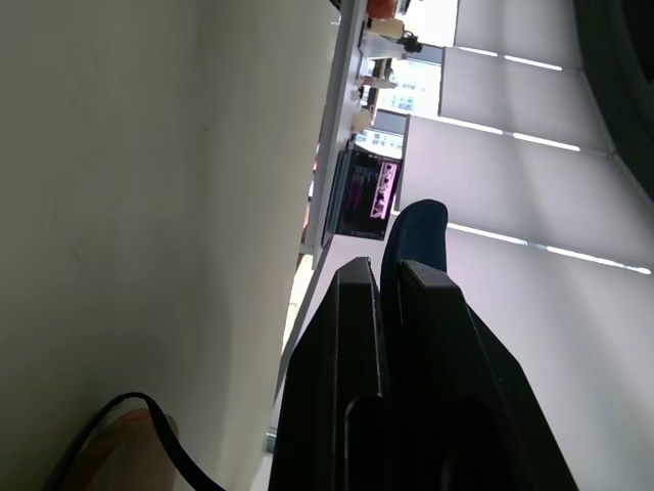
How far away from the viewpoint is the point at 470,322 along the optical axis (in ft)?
0.22

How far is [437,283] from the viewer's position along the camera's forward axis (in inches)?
2.89

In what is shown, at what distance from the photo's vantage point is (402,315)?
3.00 inches

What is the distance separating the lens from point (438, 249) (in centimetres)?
10.6

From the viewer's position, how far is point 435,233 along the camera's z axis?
4.30 inches

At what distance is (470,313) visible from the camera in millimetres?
69

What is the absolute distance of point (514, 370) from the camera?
0.06 m
